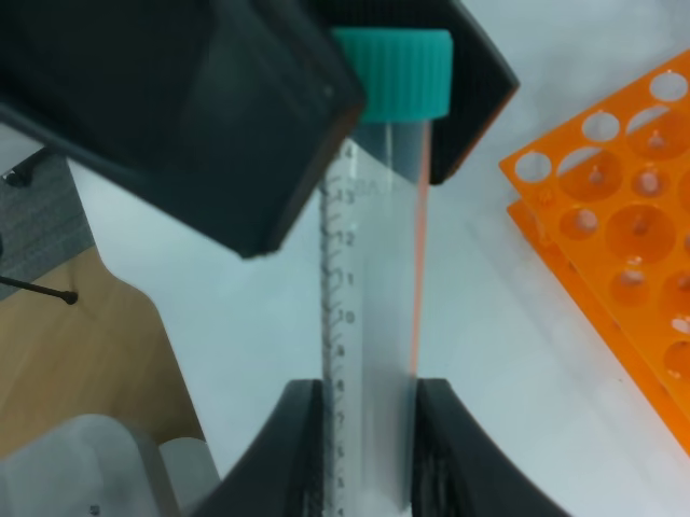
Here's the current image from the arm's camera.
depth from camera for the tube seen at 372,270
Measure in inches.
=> 3.8
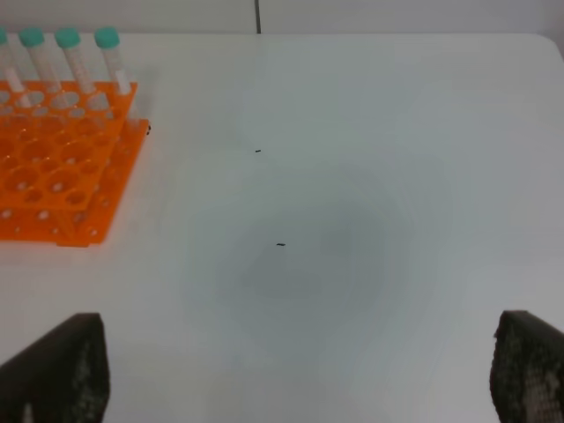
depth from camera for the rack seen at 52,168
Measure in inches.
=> 18.5
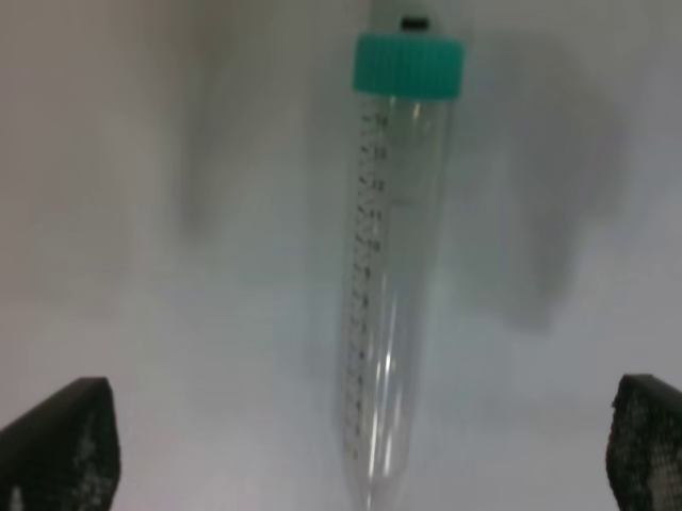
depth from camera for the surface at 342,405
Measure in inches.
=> 6.2
